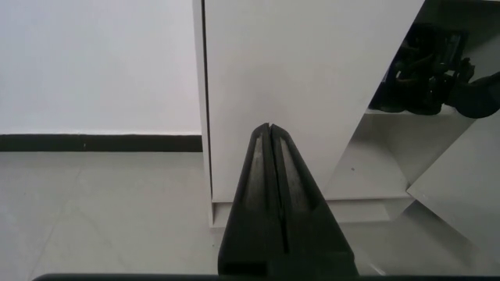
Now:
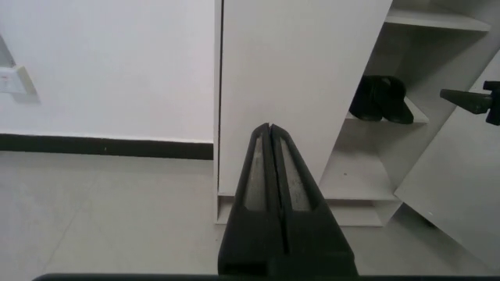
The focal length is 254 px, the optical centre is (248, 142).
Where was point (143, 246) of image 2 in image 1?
[131, 256]
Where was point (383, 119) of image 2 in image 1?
[404, 110]
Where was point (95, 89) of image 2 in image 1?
[62, 79]
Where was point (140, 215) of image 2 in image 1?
[127, 220]
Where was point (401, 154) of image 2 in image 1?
[417, 147]
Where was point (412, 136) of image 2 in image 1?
[433, 129]
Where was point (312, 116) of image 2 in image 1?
[321, 117]
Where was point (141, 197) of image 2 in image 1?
[128, 199]
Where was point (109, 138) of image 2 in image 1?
[87, 133]
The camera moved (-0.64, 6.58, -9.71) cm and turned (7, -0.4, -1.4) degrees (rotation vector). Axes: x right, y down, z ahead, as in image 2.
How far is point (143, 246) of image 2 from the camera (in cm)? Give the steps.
Match in image 1: (131, 256)
Lens distortion: small
With the camera's turn undone = (131, 256) rotated by (-7, 0.4, 1.4) degrees = (122, 292)
Disparity in y = 292 − 246 = 46 px
Pixels from centre = 292 − 142 = 150 px
Depth = (focal length × move down − pixels from centre × move ahead) / disparity = (254 × 6.58 − 150 × (-9.71)) / 46 = (1671.32 − (-1456.5)) / 46 = 3127.82 / 46 = 68.0 cm
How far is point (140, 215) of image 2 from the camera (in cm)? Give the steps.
Match in image 1: (127, 220)
Lens distortion: small
With the camera's turn undone = (127, 220) rotated by (-7, 0.4, 1.4) degrees = (121, 252)
Disparity in y = 252 − 215 = 37 px
Pixels from centre = 252 − 142 = 110 px
Depth = (focal length × move down − pixels from centre × move ahead) / disparity = (254 × 6.58 − 110 × (-9.71)) / 37 = (1671.32 − (-1068.1)) / 37 = 2739.42 / 37 = 74.0 cm
